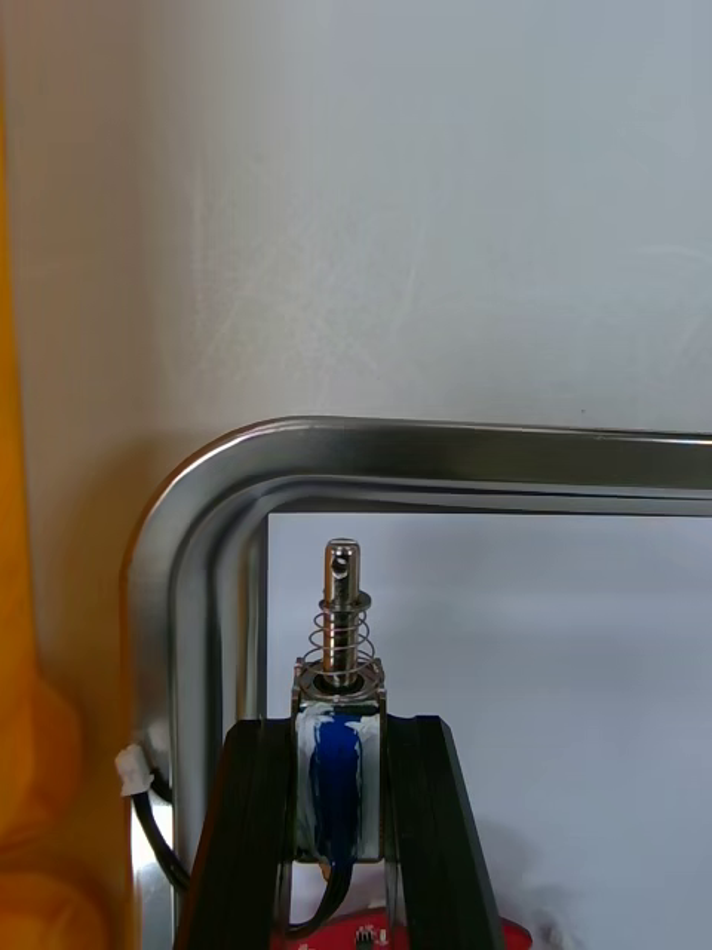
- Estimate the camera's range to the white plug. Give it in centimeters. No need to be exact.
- Roughly 14 cm.
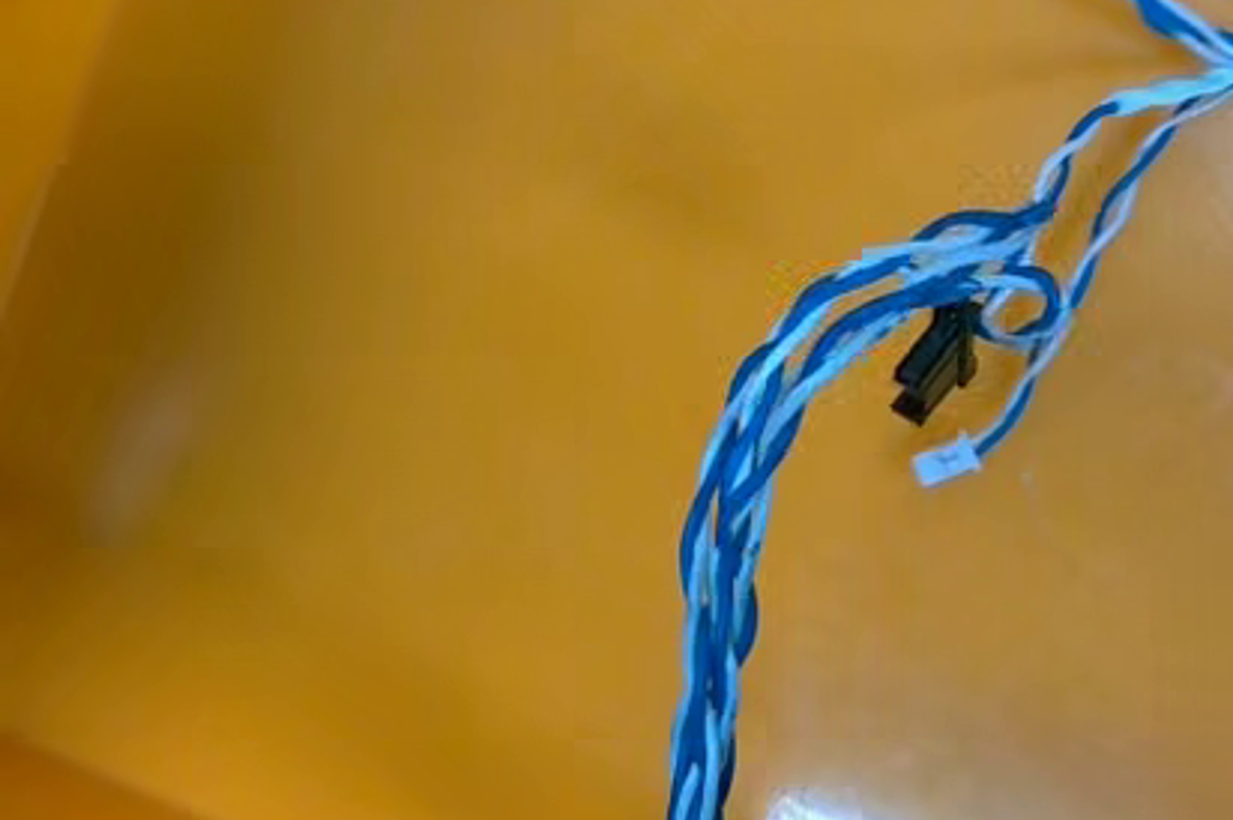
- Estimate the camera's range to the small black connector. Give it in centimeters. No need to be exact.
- Roughly 16 cm.
